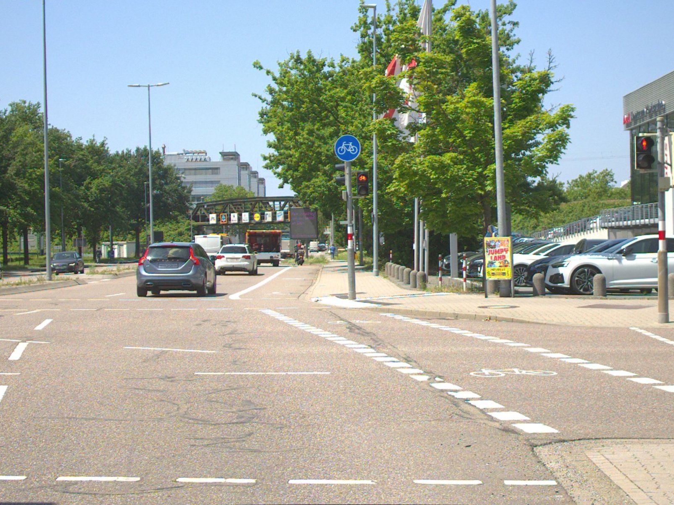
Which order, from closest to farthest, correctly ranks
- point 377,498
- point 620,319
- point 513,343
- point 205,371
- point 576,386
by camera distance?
point 377,498, point 576,386, point 205,371, point 513,343, point 620,319

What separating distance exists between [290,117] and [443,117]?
142 ft

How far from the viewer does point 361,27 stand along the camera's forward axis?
65641 millimetres

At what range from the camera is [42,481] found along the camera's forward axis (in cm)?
854

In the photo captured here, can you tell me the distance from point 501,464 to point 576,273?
2356 centimetres

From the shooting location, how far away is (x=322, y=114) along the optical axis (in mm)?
66020

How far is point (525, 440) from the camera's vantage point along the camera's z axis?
33.7ft

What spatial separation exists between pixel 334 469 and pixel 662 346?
32.2 feet

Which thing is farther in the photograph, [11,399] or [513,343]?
[513,343]

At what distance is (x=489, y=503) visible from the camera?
796cm

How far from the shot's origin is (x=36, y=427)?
434 inches

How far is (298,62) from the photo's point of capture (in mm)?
67289

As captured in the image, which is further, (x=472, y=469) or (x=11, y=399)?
(x=11, y=399)

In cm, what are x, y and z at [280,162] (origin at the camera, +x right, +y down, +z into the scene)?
(-305, -481, 7732)

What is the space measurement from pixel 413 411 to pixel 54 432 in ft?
9.75

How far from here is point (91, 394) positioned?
13.2 metres

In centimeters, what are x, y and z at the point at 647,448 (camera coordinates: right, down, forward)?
(214, 134, 995)

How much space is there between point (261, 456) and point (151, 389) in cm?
422

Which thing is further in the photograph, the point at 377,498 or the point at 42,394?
the point at 42,394

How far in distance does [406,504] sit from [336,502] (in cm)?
39

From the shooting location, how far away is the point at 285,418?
37.8 feet

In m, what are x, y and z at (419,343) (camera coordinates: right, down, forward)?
(1.08, 1.18, 18.81)

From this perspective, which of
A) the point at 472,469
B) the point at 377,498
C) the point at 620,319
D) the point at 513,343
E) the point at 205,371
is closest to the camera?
the point at 377,498
